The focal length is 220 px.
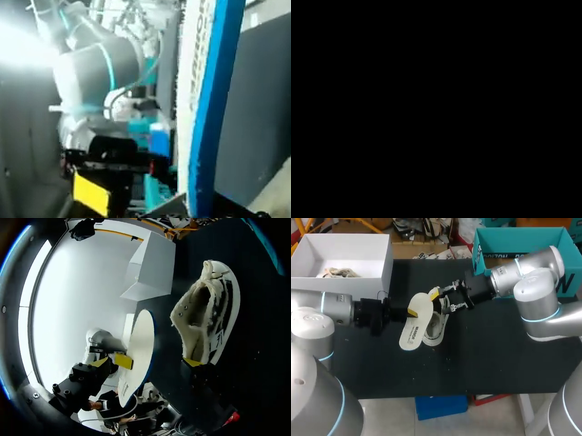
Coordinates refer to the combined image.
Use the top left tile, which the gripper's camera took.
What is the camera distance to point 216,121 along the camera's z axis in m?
0.07

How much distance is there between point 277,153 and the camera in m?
0.26

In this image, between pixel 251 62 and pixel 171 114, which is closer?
pixel 251 62

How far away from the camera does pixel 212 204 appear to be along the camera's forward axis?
0.09 meters

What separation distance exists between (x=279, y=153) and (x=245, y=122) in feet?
0.38

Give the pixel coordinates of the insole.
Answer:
(210, 46)

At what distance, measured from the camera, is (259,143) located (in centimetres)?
31.2

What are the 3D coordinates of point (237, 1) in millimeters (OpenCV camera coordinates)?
(26, -33, 57)

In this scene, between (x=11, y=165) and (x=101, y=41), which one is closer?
(x=101, y=41)

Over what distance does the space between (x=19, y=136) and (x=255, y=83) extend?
12.475 feet

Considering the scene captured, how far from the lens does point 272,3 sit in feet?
4.34

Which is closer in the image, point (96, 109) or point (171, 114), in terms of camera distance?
point (96, 109)

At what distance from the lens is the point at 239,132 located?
394mm

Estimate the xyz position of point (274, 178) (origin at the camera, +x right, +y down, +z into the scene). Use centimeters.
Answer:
(12.9, 7.3, 19.2)

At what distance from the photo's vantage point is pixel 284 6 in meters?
1.18

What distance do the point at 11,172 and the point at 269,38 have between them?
3.85 metres

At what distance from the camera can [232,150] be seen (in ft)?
1.38

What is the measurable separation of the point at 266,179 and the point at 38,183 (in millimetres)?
4603
